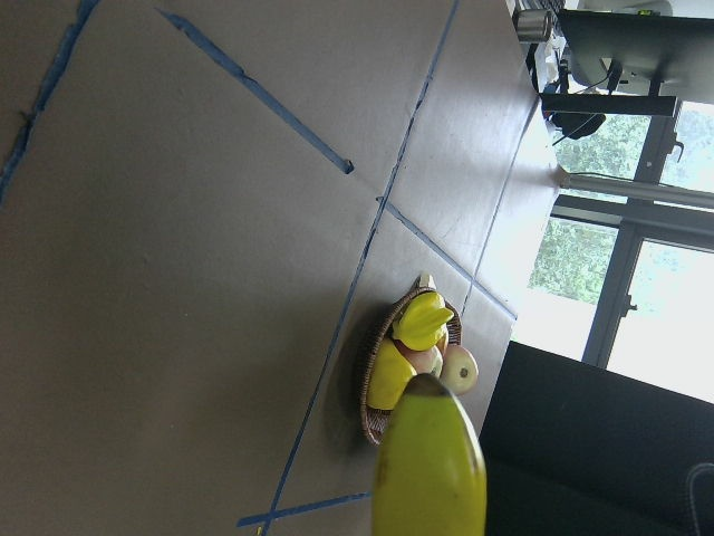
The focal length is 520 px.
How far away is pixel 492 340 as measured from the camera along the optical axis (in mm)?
1180

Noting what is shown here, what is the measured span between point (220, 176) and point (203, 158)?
0.023 m

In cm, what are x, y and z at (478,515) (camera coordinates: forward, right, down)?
(13.2, 3.1, 6.2)

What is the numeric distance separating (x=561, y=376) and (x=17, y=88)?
2094mm

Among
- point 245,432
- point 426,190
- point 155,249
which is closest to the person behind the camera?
point 155,249

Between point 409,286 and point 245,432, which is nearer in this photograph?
point 245,432

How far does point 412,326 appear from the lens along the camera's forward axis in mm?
656

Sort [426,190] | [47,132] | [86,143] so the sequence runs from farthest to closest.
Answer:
1. [426,190]
2. [86,143]
3. [47,132]

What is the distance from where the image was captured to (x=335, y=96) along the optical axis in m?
0.517

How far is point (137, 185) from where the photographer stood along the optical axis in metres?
0.362

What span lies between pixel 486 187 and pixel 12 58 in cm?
77.2

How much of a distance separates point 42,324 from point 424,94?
512 mm

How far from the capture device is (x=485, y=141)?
34.39 inches

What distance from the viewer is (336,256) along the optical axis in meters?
0.584

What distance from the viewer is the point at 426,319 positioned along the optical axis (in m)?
0.665

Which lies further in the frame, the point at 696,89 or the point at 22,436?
the point at 696,89

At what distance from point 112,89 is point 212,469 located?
0.346 meters

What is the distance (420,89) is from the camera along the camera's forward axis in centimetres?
65.1

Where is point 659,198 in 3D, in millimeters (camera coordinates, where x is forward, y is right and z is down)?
(1211, 707, -170)

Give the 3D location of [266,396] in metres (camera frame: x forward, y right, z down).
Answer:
(0.537, -0.095, 0.130)

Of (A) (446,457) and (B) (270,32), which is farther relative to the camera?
(B) (270,32)

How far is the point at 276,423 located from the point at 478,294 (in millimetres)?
578

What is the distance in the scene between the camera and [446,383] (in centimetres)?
79.3
